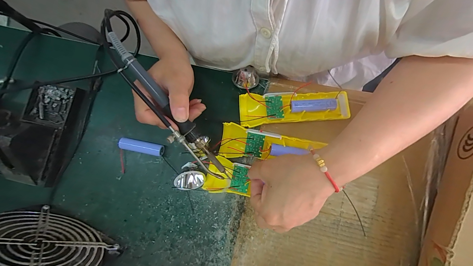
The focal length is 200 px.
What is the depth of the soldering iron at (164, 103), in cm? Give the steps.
Edge pixels: (107, 36), (225, 170)
True size parallel to the image plane: about 20.5 cm
Size in pixels = sqrt((225 - 107)^2 + (170 - 36)^2) = 179 px
Depth = focal length * true size / size in pixels = 200 * 20.5 / 179 = 22.9 cm
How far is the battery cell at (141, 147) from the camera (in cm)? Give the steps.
Edge pixels: (118, 142), (164, 151)
True size parallel to the image plane: about 7.1 cm
Size in pixels = sqrt((164 - 118)^2 + (151 - 142)^2) = 47 px
Depth = focal length * true size / size in pixels = 200 * 7.1 / 47 = 30.2 cm
